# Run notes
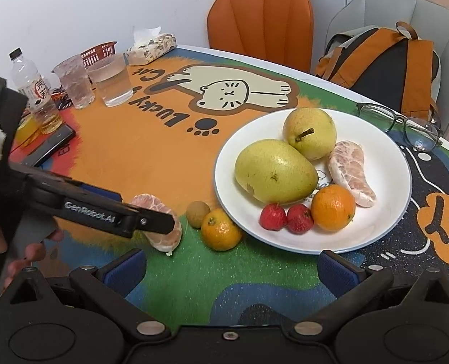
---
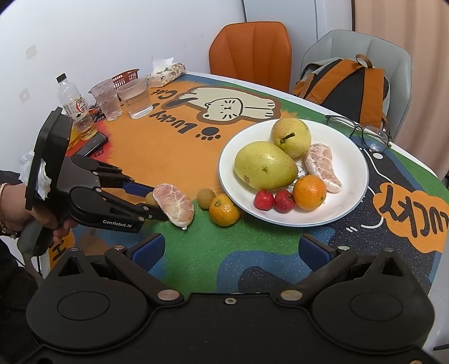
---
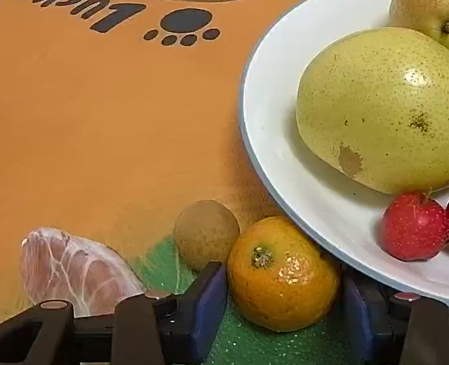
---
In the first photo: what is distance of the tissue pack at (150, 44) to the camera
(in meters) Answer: 0.690 m
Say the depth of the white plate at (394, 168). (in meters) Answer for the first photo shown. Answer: 0.243 m
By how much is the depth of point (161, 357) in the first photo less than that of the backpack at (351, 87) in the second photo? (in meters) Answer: 0.488 m
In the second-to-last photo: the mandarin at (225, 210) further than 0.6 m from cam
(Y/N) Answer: N
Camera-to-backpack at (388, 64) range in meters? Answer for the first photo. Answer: 0.521 m
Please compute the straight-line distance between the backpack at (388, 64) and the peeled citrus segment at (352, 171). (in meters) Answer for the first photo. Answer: 0.465 m
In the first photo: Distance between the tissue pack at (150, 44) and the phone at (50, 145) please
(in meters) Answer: 0.419 m
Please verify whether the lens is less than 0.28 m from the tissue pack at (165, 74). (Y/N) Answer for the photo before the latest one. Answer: N
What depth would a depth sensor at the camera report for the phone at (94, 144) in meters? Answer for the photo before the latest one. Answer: 0.459 m
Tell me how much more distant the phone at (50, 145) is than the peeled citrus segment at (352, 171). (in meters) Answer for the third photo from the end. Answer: 0.207 m
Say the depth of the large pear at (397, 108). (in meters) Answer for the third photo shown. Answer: 0.149 m
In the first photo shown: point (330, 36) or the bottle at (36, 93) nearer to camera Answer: the bottle at (36, 93)
